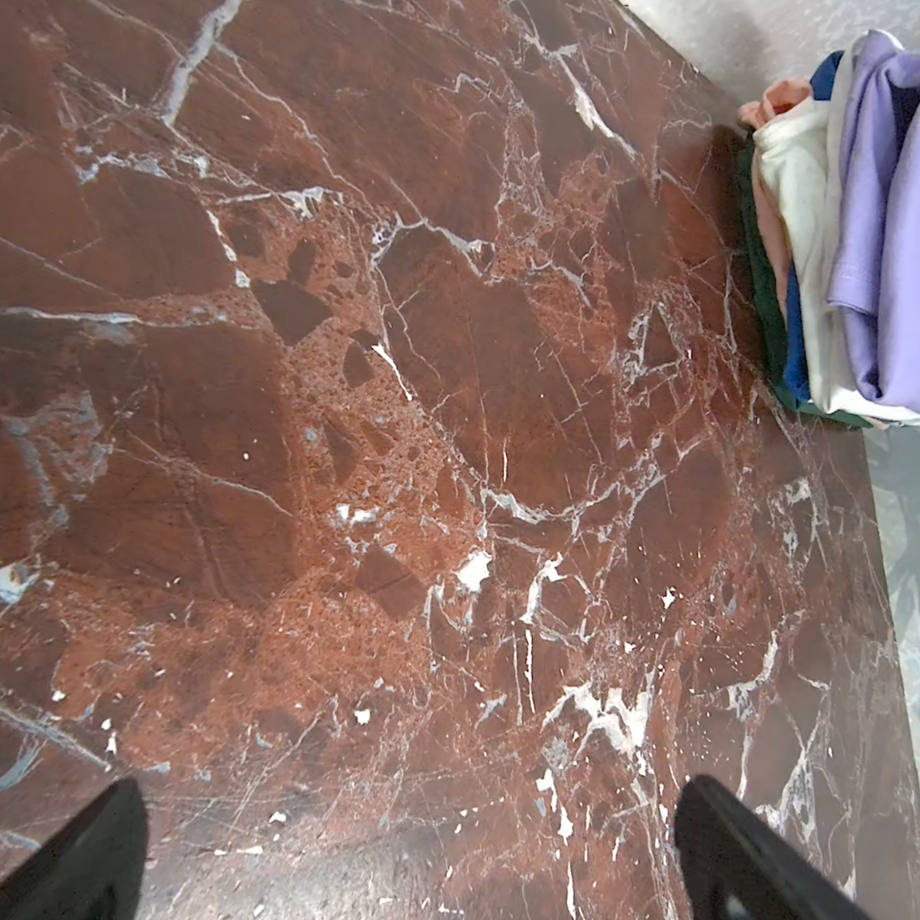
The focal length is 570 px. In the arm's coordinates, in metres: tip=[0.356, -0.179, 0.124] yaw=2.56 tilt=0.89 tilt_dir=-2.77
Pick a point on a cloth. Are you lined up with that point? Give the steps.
Cloth: pixel (911, 282)
Spot straight below the gripper: (201, 726)
Offset right in the picture ≈ 0.385 m
Offset up in the picture ≈ 0.224 m
Picture right, in the arm's axes = (cos(yaw), sin(yaw)) = (cos(2.56), sin(2.56)) = (-0.836, 0.549)
Picture up, in the arm's axes = (-sin(yaw), cos(yaw)) = (-0.549, -0.836)
Move = offset right × picture right + offset up × picture up = 0.385 × (-0.836, 0.549) + 0.224 × (-0.549, -0.836) = (-0.445, 0.024) m
Goal = tip + move = (0.356, -0.179) + (-0.445, 0.024) = (-0.089, -0.155) m
Distance to move = √((-0.445)² + 0.024²) = 0.446 m
Lined up (within 0.02 m)? 0.446 ≥ 0.02, so no
